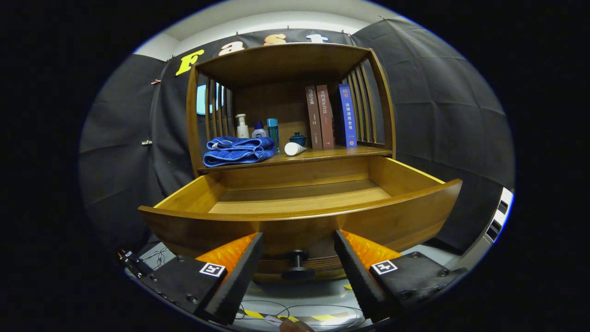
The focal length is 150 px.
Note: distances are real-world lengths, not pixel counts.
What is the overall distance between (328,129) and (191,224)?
50.0cm

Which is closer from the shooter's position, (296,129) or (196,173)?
(196,173)

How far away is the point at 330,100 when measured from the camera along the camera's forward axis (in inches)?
22.71

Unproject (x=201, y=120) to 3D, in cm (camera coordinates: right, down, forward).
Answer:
(-69.1, -42.2, 85.0)

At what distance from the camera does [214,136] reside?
450mm

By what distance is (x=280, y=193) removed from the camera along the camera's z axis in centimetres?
43.4

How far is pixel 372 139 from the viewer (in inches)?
17.53

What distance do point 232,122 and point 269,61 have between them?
349mm

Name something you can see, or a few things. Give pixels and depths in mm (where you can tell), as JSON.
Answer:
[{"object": "small blue lidded bowl", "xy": [297, 138], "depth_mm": 551}, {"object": "folded blue towel", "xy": [238, 151], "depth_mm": 349}, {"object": "brown wooden countertop", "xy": [318, 154]}]

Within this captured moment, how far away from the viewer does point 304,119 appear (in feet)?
2.116

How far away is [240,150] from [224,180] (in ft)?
0.586

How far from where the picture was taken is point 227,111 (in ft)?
1.915

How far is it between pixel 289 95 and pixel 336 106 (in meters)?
0.230

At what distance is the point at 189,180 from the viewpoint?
1001 millimetres

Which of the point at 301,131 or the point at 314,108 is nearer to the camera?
the point at 314,108

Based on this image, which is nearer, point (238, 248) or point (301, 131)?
point (238, 248)

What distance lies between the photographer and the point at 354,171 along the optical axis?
46.2 centimetres

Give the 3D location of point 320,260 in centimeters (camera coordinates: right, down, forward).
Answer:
(2.6, 12.1, 15.0)
